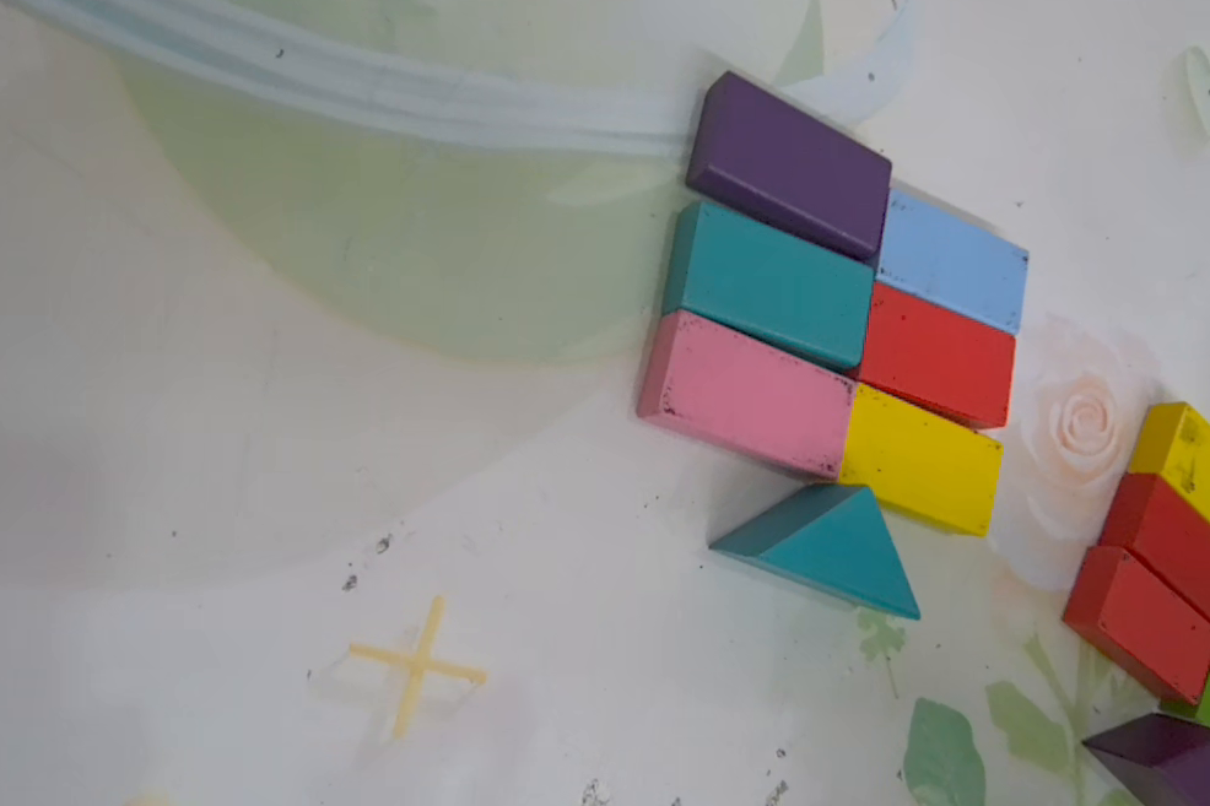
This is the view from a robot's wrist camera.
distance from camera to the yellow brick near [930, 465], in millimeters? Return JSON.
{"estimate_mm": 257}

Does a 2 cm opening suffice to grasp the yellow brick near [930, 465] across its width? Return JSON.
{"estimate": false}

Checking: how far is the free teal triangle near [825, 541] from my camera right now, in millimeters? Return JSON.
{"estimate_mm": 222}

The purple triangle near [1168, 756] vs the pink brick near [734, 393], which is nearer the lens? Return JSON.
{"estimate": "pink brick"}

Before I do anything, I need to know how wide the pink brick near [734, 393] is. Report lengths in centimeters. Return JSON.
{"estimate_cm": 3.0}

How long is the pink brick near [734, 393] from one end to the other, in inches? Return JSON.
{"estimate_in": 2.4}

